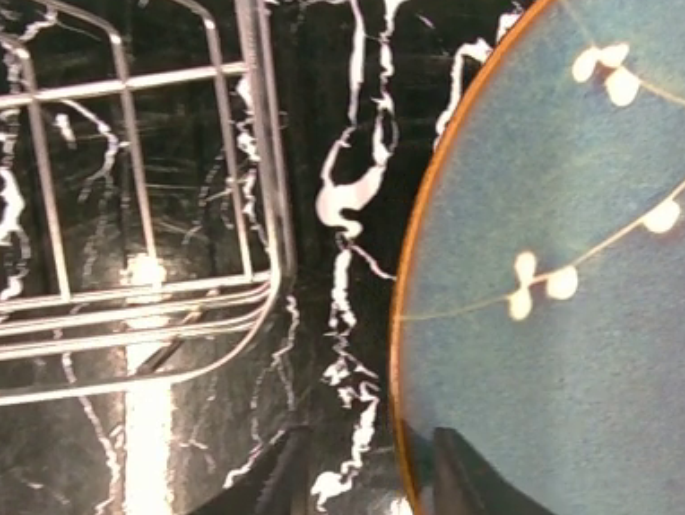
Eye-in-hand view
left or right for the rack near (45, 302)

Left

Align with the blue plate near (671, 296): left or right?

Right

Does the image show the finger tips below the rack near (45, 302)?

Yes

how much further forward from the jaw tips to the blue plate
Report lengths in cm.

4 cm

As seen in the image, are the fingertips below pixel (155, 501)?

No

